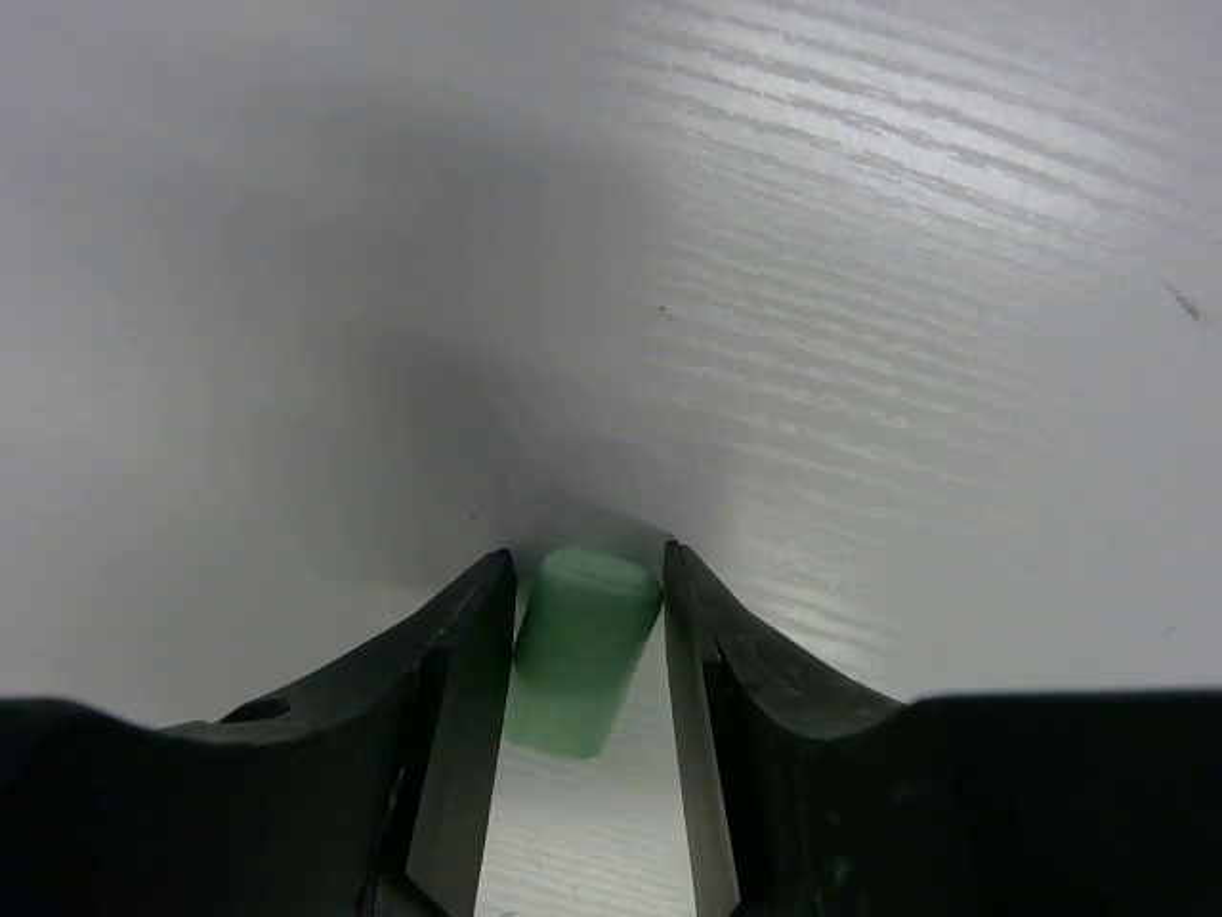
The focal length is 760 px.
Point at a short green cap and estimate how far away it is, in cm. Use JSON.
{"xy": [579, 640], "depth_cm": 14.0}
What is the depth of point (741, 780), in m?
0.06
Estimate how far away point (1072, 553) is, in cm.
15.3
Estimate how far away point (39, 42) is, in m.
0.12
